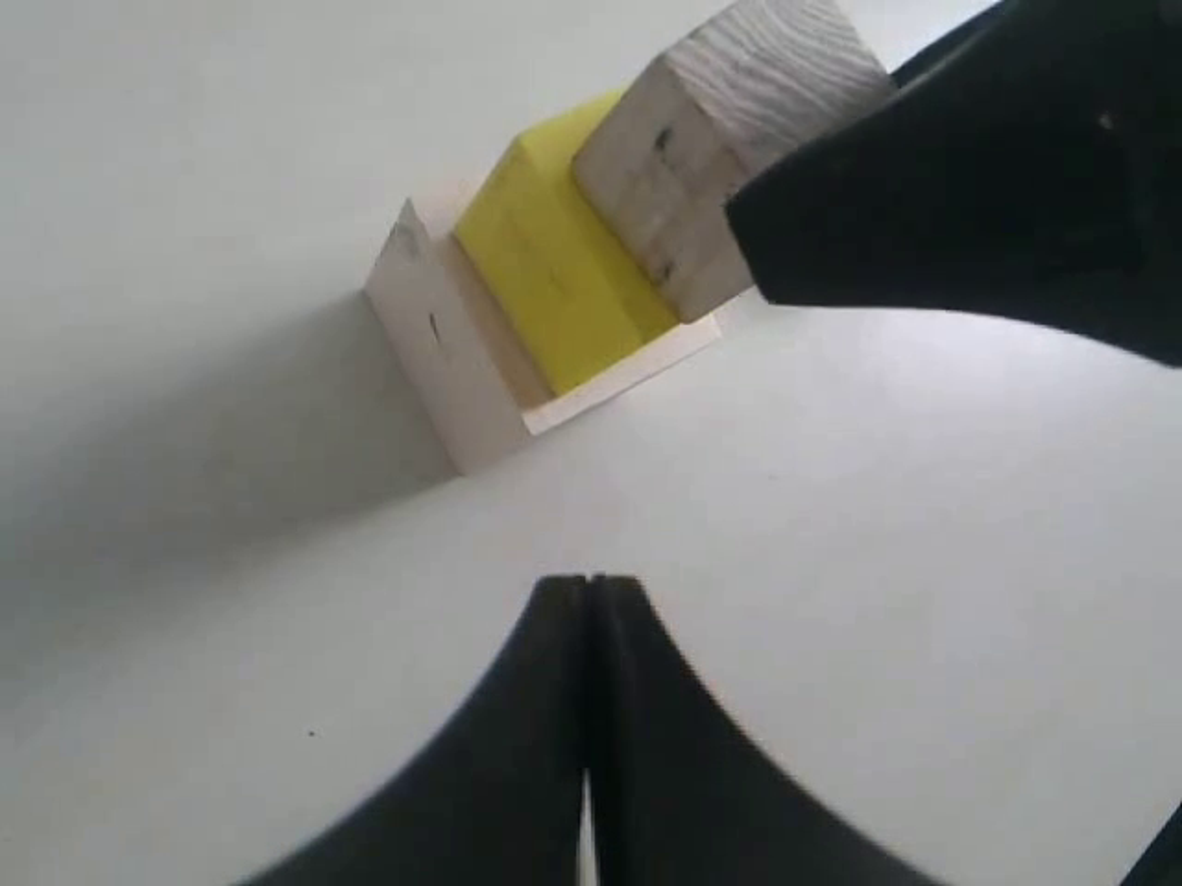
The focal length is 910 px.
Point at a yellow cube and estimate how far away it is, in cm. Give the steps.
Pixel: (580, 303)
Opposite edges: (519, 135), (645, 341)
Span in the image = √((645 − 519)² + (341 − 135)²) = 241 px
Actual span ≈ 5.8 cm
Depth = focal length × actual span ÷ span in the image = 910 × 5.8 ÷ 241 = 21.9 cm
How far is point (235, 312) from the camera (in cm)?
31.8
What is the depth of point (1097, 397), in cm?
48.0
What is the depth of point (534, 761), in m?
0.074
